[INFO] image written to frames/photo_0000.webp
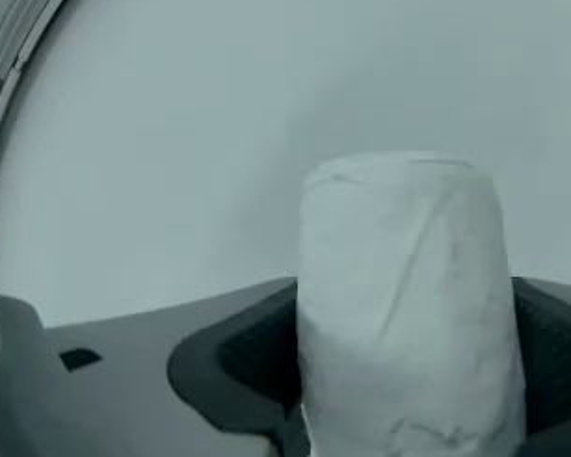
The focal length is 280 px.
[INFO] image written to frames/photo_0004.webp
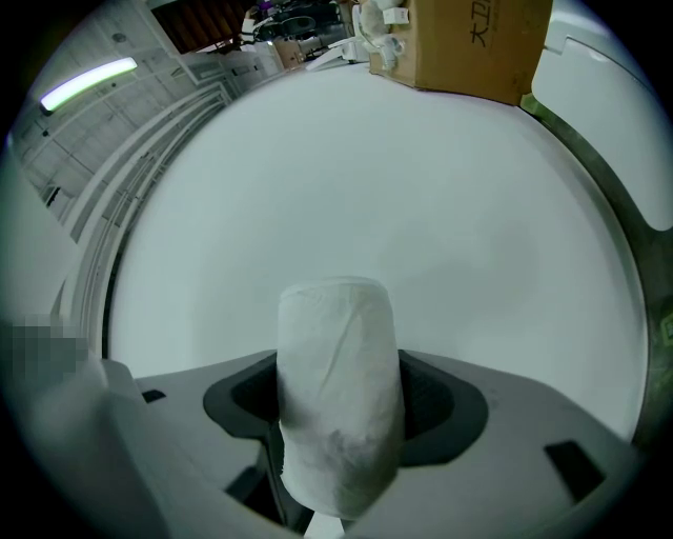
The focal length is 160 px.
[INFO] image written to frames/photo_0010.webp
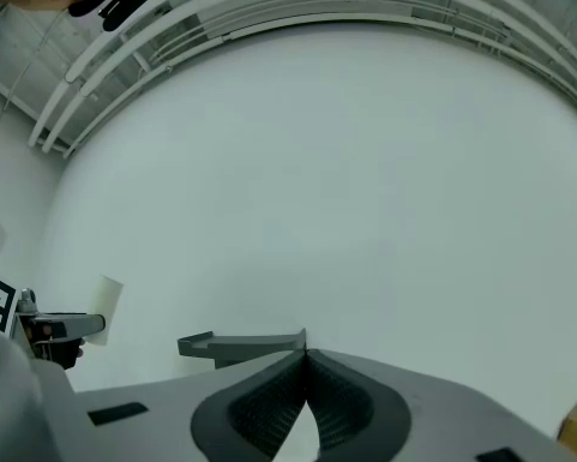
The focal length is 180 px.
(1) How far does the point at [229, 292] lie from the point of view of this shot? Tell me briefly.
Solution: 12.3 inches or so.
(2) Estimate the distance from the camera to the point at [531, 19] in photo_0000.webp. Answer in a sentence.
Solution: The depth is 7.7 inches.
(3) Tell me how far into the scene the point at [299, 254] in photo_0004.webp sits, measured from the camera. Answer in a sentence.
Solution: I'd estimate 8.4 inches.
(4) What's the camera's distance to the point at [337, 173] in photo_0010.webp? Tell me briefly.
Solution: About 14.0 inches from the camera.
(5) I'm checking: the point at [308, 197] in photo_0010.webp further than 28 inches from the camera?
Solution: No
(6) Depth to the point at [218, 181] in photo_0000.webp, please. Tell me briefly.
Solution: 15.4 inches.
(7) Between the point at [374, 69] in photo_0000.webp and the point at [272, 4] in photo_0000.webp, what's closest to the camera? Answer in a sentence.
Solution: Pretty sure it's the point at [374, 69] in photo_0000.webp.
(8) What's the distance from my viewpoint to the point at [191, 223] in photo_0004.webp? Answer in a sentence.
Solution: Its depth is about 12.2 inches.
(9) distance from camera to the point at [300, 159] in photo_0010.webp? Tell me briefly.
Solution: Depth: 15.2 inches.
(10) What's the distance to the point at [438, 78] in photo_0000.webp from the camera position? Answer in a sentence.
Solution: Its depth is about 10.3 inches.
